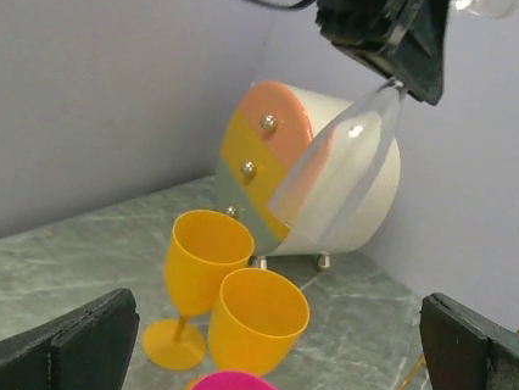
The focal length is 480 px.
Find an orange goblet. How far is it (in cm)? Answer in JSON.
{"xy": [210, 245], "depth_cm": 51.4}
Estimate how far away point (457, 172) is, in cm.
74.9
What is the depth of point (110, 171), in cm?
71.6
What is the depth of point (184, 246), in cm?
49.6
